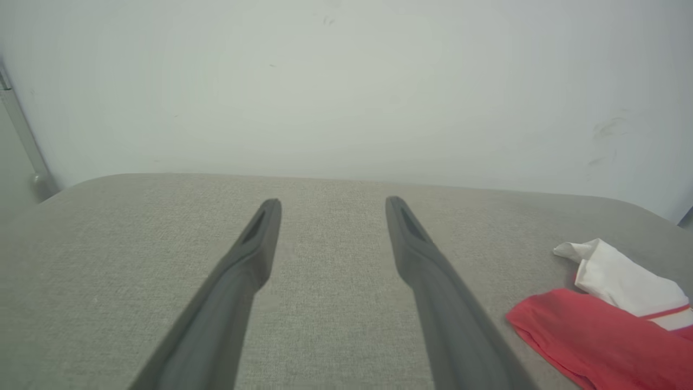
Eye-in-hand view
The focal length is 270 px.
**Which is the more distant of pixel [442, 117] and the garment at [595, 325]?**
pixel [442, 117]

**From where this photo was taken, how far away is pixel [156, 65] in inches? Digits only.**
20

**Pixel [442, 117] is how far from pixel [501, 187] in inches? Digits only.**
11

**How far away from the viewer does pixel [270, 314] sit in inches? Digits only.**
9

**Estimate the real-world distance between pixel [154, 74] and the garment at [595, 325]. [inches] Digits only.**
29

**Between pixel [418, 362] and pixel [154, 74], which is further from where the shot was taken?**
pixel [154, 74]

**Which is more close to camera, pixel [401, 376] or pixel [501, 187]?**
pixel [401, 376]

